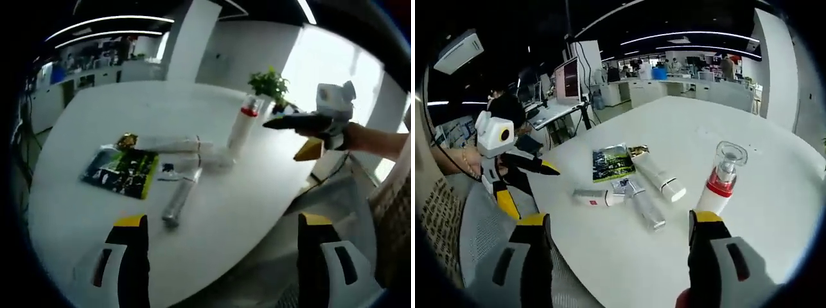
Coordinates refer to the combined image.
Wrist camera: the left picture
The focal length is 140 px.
So how far away from us is the white tube at [170, 144] in this picture in inches? Tell me briefly.
=> Maybe 11.7 inches.
How far does the camera sit from the potted plant at [269, 84] in inches? Tell me briefly.
=> The depth is 34.7 inches.
Distance of the green printed packet at [121, 171] from the lens in inches? Tell me briefly.
=> 8.3 inches, roughly.
what is distance of pixel [118, 114] to the camera
(in inches) Tell me briefly.
=> 14.2 inches, roughly.
How far back from the lens is pixel [301, 205] in inches? Tell me briefly.
=> 11.1 inches, roughly.
i need the depth for pixel [176, 207]
(in inches) Tell me briefly.
=> Estimated at 6.9 inches.
Is it more than 60 inches from the camera to pixel [253, 50]? Write 1 for yes and 0 for no.
=> 1
Estimate the distance that separates the potted plant at [269, 84] and the white tube at [170, 144]. (in inches) Tell me briefly.
=> I'd say 37.2 inches.
